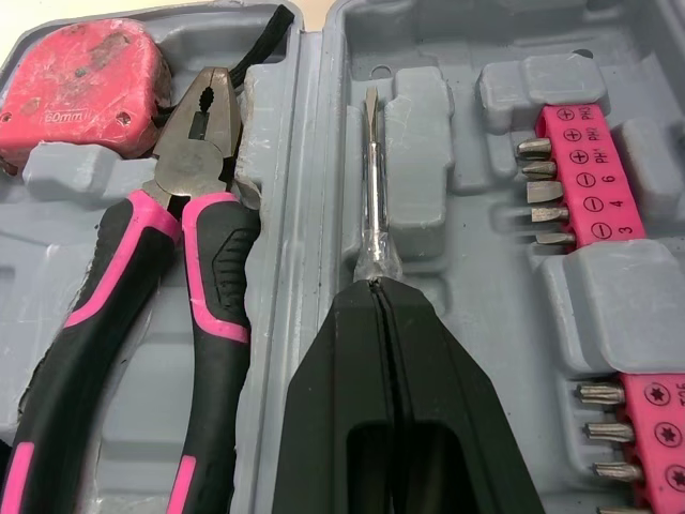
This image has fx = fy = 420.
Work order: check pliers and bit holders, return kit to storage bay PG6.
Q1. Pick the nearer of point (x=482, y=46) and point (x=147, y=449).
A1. In the depth comparison of point (x=482, y=46) and point (x=147, y=449), the closer one is point (x=147, y=449).

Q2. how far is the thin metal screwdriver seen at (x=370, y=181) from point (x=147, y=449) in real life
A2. The direct distance between point (x=147, y=449) and the thin metal screwdriver seen at (x=370, y=181) works out to 9.3 cm.

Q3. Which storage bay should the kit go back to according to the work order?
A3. Bay PG6

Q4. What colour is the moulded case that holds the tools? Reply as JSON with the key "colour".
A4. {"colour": "grey"}

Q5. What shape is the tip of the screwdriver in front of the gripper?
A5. It tapers to a narrow, flat blade.

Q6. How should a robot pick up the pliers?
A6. Grip them firmly around the padded handles and lift them straight out of their recess.

